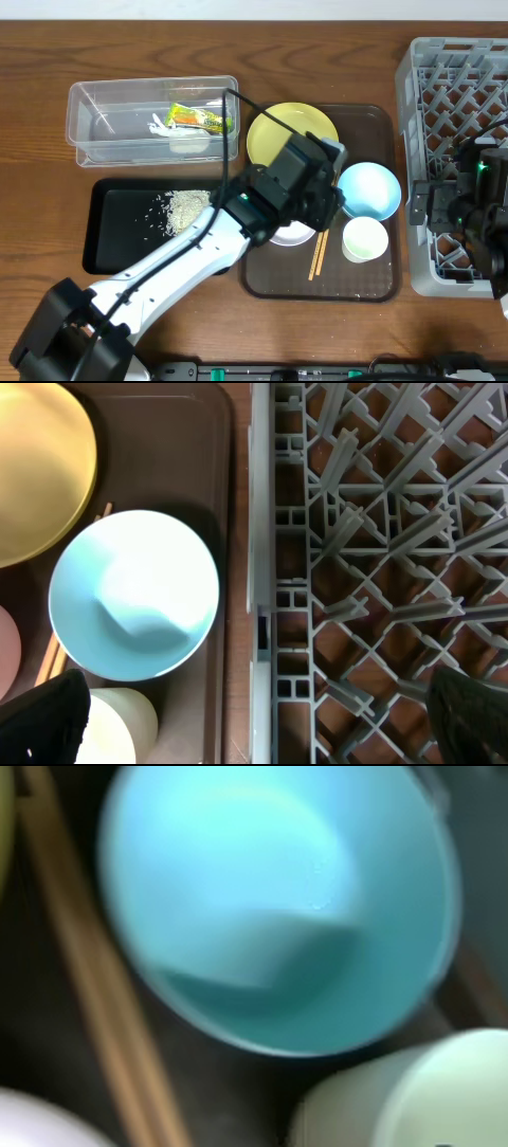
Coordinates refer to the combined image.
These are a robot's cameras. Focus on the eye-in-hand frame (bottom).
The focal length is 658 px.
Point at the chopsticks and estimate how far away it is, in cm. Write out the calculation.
Position in the image: (101, 970)
Opposite edges: (98, 1051), (147, 1032)
Apparent size = sqrt((147 - 98)^2 + (1051 - 1032)^2) = 53 px
True size: about 1.7 cm
Depth = focal length * true size / apparent size = 658 * 1.7 / 53 = 21.1 cm
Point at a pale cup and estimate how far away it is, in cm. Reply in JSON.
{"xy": [494, 1131], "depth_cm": 20.0}
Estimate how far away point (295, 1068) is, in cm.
24.4
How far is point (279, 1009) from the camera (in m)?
0.235
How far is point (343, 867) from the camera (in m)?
0.257
